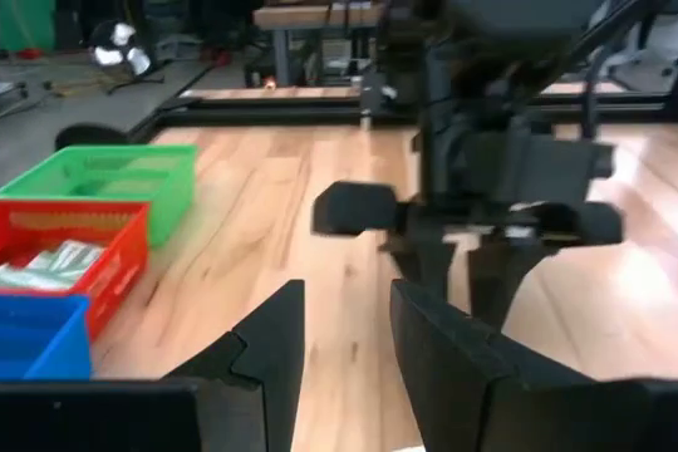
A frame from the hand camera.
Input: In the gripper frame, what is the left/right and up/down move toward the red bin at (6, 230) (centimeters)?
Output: Left by 27.8 cm, then down by 6.5 cm
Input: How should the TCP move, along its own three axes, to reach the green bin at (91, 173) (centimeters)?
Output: Left by 25.6 cm, then down by 3.9 cm, then forward by 34.3 cm
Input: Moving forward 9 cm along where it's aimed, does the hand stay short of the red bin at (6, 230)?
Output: Yes
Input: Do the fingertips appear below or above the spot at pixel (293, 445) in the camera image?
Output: Above
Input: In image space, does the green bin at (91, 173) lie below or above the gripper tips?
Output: Above
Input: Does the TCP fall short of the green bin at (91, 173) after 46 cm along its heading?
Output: No
